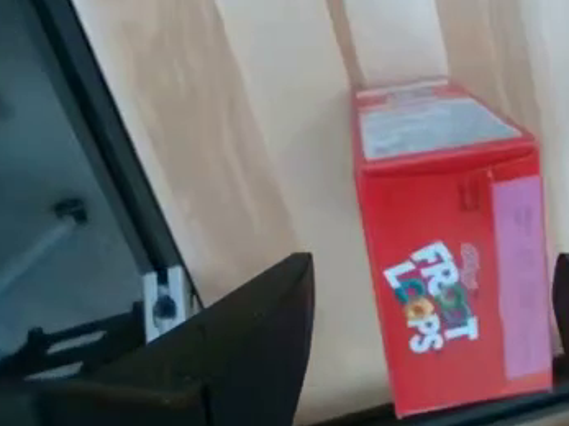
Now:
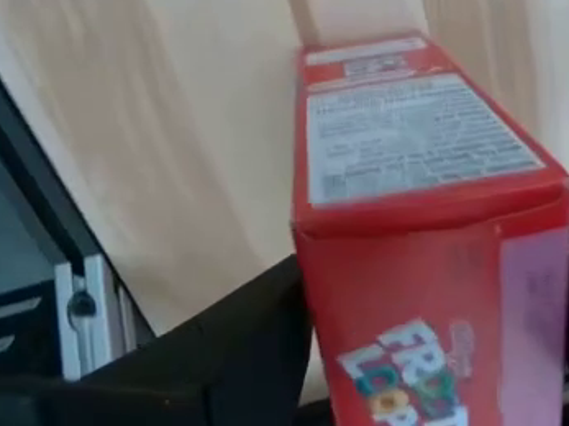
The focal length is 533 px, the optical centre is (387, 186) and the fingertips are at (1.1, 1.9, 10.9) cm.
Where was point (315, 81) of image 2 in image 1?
[364, 105]
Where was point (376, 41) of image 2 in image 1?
[410, 82]
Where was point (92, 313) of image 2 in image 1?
[172, 315]
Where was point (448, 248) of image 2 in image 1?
[457, 187]
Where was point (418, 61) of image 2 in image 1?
[442, 91]
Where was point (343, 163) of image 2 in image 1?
[387, 142]
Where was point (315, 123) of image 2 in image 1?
[366, 125]
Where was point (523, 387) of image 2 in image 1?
[517, 299]
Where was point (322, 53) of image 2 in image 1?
[368, 90]
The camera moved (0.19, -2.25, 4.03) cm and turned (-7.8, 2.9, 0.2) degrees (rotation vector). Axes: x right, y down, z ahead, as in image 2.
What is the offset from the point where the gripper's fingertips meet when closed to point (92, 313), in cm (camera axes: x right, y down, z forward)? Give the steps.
In image 1: (172, 315)
Lens distortion: small
With the camera's turn undone = (172, 315) rotated by (7.8, -2.9, -0.2) degrees = (146, 243)
Disparity in y = 243 - 313 = -70 px
Pixels from centre = 243 - 186 = 57 px
Depth = (focal length · move down - pixels from centre · move ahead) / disparity = (533 · (-2.25) - 57 · 4.03) / (-70) = (-1199.25 - 229.71) / (-70) = -1428.96 / (-70) = 20.4 cm
Right of the camera = (x - centre x) · depth / focal length = (92 - 387) · 20.4 / 533 = -11.3 cm
Down from the camera = (y - centre y) · depth / focal length = (313 - 186) · 20.4 / 533 = 4.9 cm
From the fingertips = (right, down, depth) - fingertips = (-11.3, 4.9, 20.4) - (1.1, 1.9, 10.9) = (-12.4, 3.0, 9.5) cm
Between the fingers? no
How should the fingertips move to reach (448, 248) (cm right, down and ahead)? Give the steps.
In image 1: (457, 187)
Lens distortion: small
With the camera's turn undone = (457, 187) rotated by (7.8, -2.9, -0.2) degrees = (430, 114)
Disparity in y = 114 - 248 = -134 px
Pixels from centre = 114 - 186 = -72 px
Depth = (focal length · move down - pixels from centre · move ahead) / disparity = (533 · (-2.25) - (-72) · 4.03) / (-134) = (-1199.25 - (-290.16)) / (-134) = -909.09 / (-134) = 6.8 cm
Right of the camera = (x - centre x) · depth / focal length = (448 - 387) · 6.8 / 533 = 0.8 cm
Down from the camera = (y - centre y) · depth / focal length = (248 - 186) · 6.8 / 533 = 0.8 cm
From the fingertips = (right, down, depth) - fingertips = (0.8, 0.8, 6.8) - (1.1, 1.9, 10.9) = (-0.3, -1.1, -4.1) cm
Between the fingers? no
